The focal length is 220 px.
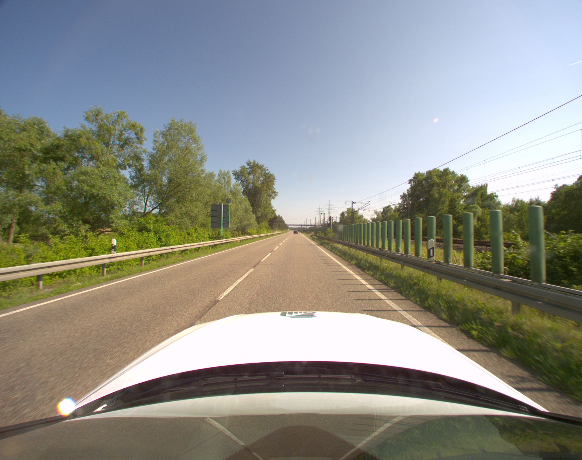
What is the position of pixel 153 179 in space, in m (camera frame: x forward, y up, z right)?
(17.29, 3.89, -11.22)

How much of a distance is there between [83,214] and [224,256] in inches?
406

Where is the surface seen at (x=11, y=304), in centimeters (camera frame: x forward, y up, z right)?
(473, -163, -617)

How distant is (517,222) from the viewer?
148 feet

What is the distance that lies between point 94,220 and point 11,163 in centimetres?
591

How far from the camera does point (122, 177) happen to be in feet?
51.3

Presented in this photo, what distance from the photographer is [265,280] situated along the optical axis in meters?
6.59

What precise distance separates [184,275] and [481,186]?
3166 inches

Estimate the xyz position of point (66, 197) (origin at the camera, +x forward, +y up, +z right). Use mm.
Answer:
(16091, 2295, -16907)

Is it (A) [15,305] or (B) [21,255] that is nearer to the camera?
(A) [15,305]

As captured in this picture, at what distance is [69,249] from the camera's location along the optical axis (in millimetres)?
8707

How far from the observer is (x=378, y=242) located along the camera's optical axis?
10.2 meters

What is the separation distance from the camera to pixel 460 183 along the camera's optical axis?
74.5m

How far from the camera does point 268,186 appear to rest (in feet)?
203

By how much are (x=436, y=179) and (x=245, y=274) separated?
3159 inches

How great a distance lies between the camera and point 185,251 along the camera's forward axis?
14.0 meters

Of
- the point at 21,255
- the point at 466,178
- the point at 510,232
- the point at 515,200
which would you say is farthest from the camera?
the point at 466,178

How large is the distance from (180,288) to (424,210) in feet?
264

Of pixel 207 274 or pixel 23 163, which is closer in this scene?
pixel 207 274

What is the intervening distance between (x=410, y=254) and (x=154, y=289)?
7.70 m

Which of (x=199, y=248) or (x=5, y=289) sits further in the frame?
(x=199, y=248)

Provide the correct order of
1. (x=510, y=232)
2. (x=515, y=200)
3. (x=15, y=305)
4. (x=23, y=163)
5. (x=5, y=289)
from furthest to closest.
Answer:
(x=515, y=200), (x=510, y=232), (x=23, y=163), (x=5, y=289), (x=15, y=305)

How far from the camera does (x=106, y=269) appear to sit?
10032 mm
